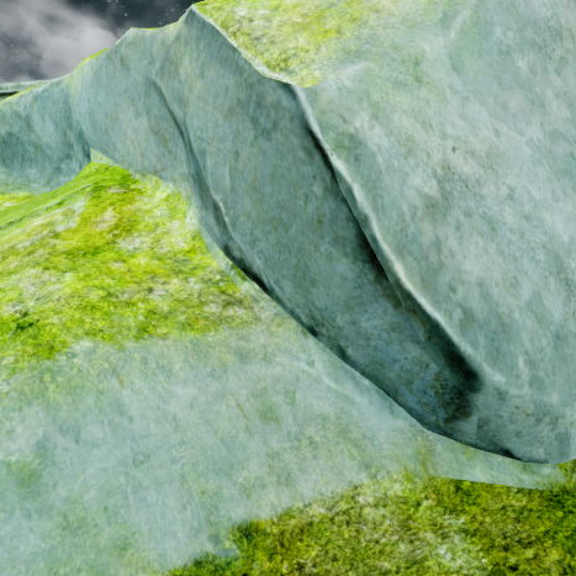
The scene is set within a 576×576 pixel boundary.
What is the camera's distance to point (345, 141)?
1.08 m

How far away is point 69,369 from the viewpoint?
3.47ft

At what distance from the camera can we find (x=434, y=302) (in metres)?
1.05

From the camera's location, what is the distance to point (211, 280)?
153cm

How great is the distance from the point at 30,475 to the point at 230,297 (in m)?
0.79

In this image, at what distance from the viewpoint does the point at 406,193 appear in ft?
3.52

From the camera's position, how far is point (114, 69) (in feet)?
7.93

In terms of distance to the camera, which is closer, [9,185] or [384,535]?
[384,535]

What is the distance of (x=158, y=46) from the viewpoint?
1974mm

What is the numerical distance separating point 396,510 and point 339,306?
2.06 feet

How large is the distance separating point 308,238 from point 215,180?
0.55 metres

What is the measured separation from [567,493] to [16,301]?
70.3 inches

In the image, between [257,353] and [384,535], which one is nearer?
[384,535]

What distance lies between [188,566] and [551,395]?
3.54ft

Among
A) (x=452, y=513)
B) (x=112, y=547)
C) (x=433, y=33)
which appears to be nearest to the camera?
(x=112, y=547)

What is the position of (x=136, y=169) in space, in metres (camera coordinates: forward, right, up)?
(2.36, -0.89, 0.69)

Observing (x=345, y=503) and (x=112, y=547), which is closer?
(x=112, y=547)

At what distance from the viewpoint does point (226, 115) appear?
4.67ft

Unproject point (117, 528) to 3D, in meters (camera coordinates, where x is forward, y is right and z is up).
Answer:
(0.96, -0.43, -0.61)

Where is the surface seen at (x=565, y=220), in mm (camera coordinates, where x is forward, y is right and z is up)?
(1140, 790, 190)

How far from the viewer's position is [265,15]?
57.3 inches

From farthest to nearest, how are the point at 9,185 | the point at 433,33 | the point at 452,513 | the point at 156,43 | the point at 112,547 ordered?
the point at 9,185 > the point at 156,43 > the point at 433,33 > the point at 452,513 > the point at 112,547

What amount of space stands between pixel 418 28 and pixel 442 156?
425mm
